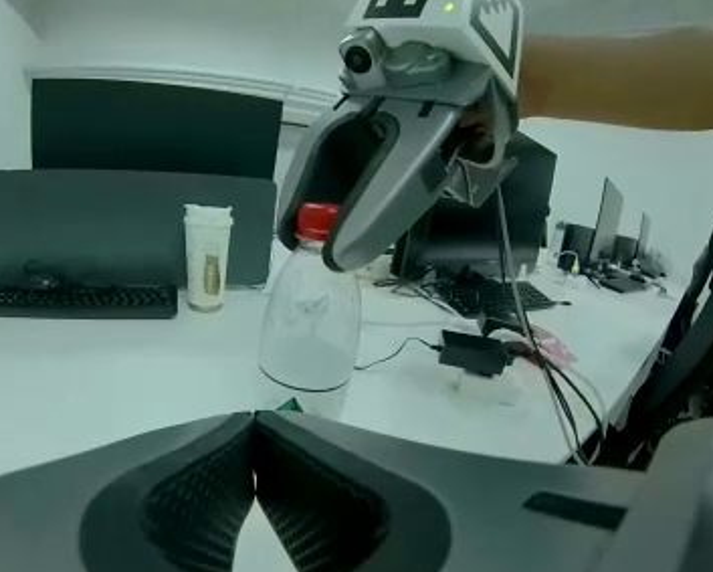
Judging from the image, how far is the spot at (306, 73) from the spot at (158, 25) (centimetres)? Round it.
approx 171 centimetres

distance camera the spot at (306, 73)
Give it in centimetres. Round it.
The camera is 304 centimetres from the spot at (306, 73).

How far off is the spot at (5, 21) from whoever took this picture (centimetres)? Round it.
77 centimetres.

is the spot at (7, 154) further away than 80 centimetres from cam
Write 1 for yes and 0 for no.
1

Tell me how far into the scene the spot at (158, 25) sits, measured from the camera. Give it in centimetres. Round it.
199 centimetres from the camera.

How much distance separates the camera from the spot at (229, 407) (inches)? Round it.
Approximately 12 inches.

